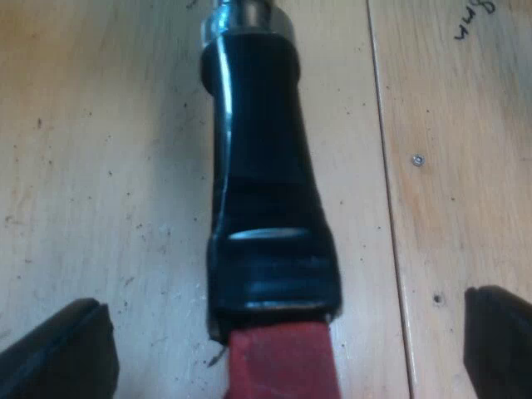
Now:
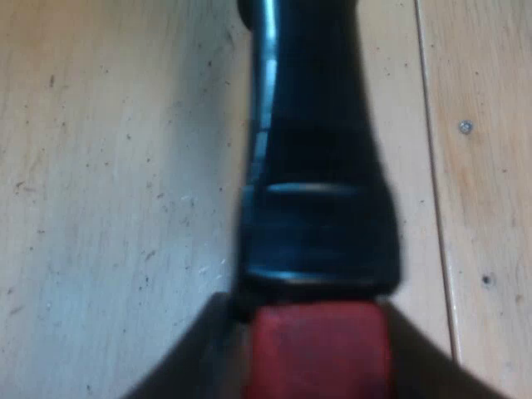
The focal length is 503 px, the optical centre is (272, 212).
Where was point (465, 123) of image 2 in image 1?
[416, 157]
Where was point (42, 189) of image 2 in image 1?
[30, 222]
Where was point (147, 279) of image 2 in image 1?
[126, 304]
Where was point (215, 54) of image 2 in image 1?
[190, 96]
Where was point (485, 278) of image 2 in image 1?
[436, 297]
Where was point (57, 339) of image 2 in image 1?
hidden
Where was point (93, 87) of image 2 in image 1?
[78, 128]
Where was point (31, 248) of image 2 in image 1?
[18, 277]
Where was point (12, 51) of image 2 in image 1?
[2, 96]
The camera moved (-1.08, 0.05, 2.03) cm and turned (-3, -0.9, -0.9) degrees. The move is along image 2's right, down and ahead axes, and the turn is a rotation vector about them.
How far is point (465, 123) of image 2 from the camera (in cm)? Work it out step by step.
Same point in image 1: (416, 157)
Lens distortion: small
With the camera's turn undone = (416, 157) rotated by (3, 0.9, 0.9) degrees = (427, 132)
Disparity in x = 427 − 465 = -38 px
Pixels from centre = 427 − 272 = 155 px
Depth = (focal length × move right − pixels from centre × move ahead) ÷ disparity = (503 × (-1.08) − 155 × 2.03) ÷ (-38) = (-543.24 − 314.65) ÷ (-38) = -857.89 ÷ (-38) = 22.6 cm
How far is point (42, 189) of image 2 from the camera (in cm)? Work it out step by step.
Same point in image 1: (30, 222)
Lens distortion: small
With the camera's turn undone = (30, 222) rotated by (3, 0.9, 0.9) degrees = (40, 192)
Disparity in y = 192 − 189 = 3 px, too small to triangulate
Depth ≈ 21.8 cm
